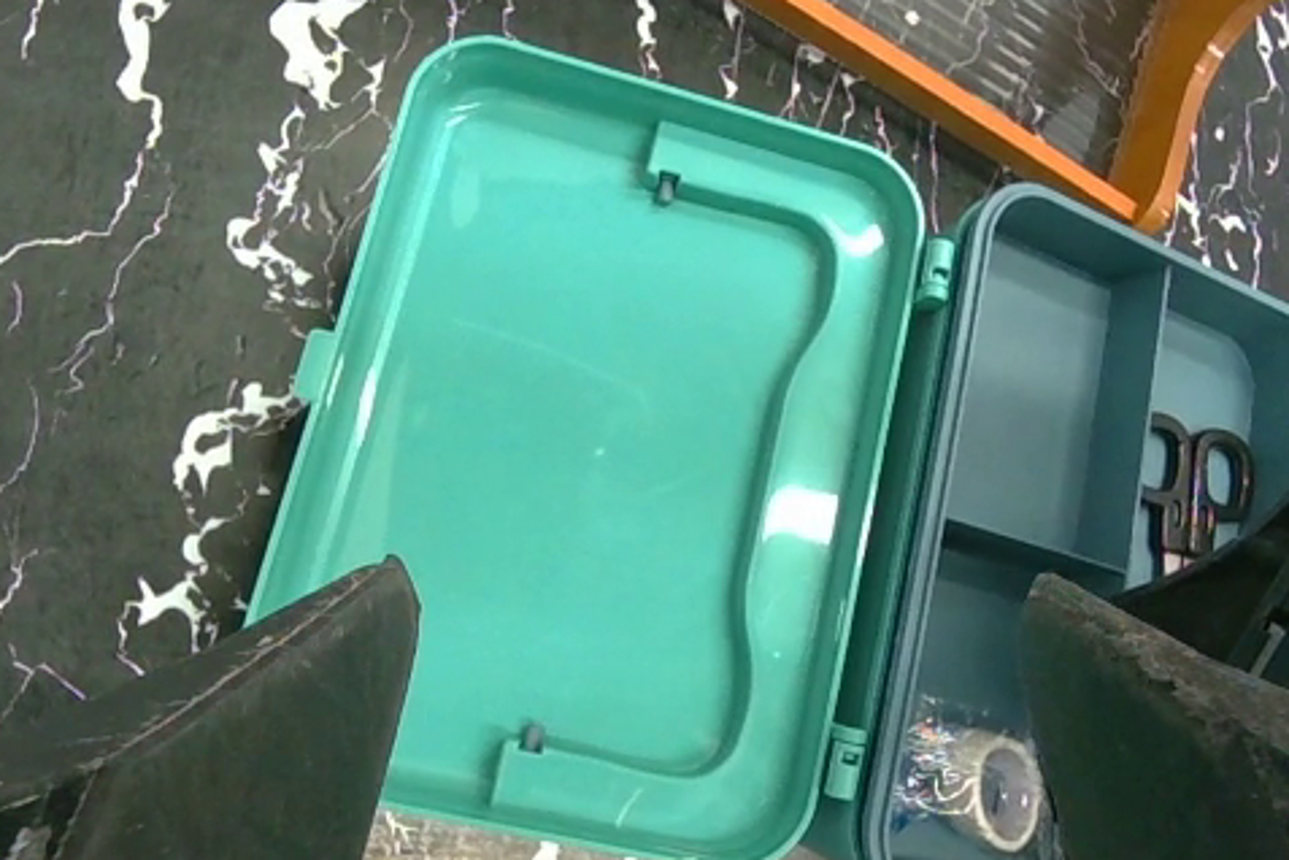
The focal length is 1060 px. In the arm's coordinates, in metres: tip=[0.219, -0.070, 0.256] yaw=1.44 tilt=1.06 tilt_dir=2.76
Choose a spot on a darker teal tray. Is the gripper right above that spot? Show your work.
Darker teal tray: at (1055, 385)
Going straight down, the gripper lands at: (479, 594)
Error right in the image ≈ 0.180 m
Error up in the image ≈ 0.070 m
Image right, in the arm's axes = (cos(yaw), sin(yaw)) = (cos(1.44), sin(1.44)) = (0.130, 0.991)
Image up, in the arm's axes = (-sin(yaw), cos(yaw)) = (-0.991, 0.130)
Move = error right × image right + error up × image up = 0.180 × (0.130, 0.991) + 0.070 × (-0.991, 0.130) = (-0.046, 0.187) m
Goal = tip + move = (0.219, -0.070) + (-0.046, 0.187) = (0.173, 0.117) m
Distance to move = √((-0.046)² + 0.187²) = 0.193 m
Lined up (within 0.02 m)? 0.193 ≥ 0.02, so no
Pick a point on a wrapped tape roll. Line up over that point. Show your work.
Wrapped tape roll: at (987, 782)
Going straight down, the gripper lands at: (479, 594)
Error right in the image ≈ 0.140 m
Error up in the image ≈ -0.054 m
Image right, in the arm's axes = (cos(yaw), sin(yaw)) = (cos(1.44), sin(1.44)) = (0.130, 0.991)
Image up, in the arm's axes = (-sin(yaw), cos(yaw)) = (-0.991, 0.130)
Move = error right × image right + error up × image up = 0.140 × (0.130, 0.991) + (-0.054) × (-0.991, 0.130) = (0.072, 0.132) m
Goal = tip + move = (0.219, -0.070) + (0.072, 0.132) = (0.291, 0.062) m
Distance to move = √(0.072² + 0.132²) = 0.150 m
Lined up before moving (within 0.02 m)? 0.150 ≥ 0.02, so no
